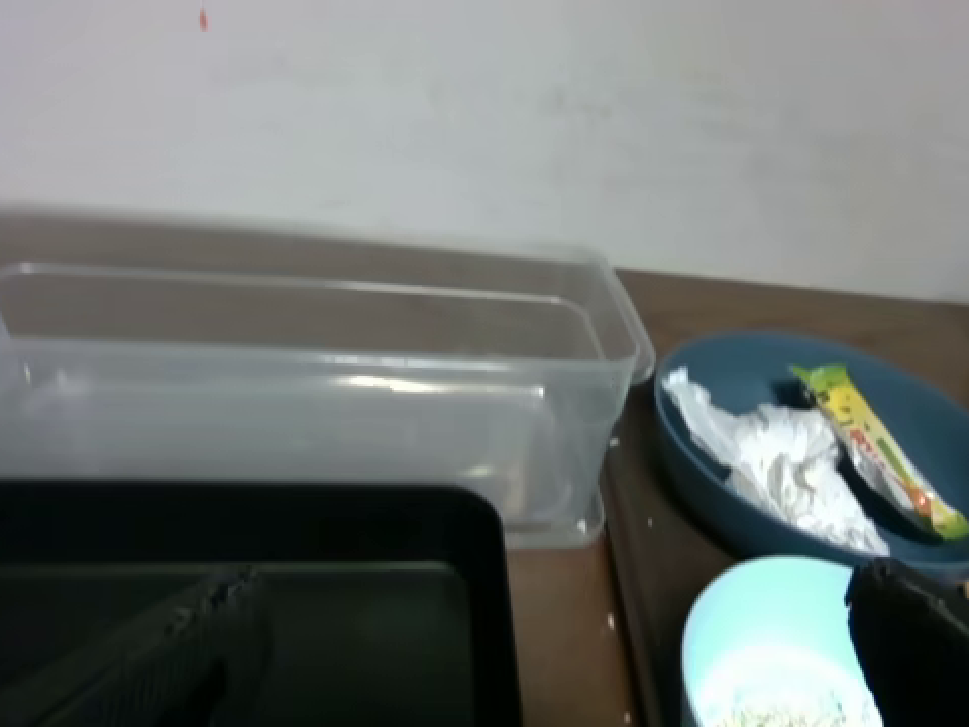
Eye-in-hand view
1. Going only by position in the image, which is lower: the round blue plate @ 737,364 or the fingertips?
the fingertips
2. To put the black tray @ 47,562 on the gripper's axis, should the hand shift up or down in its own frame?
down
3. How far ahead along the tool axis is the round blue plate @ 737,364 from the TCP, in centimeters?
31.9 cm
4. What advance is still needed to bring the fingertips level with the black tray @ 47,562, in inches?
5.1 in
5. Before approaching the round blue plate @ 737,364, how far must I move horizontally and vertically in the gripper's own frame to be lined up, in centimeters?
right by 11.9 cm, then down by 11.8 cm
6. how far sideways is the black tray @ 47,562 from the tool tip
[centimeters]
left by 20.7 cm
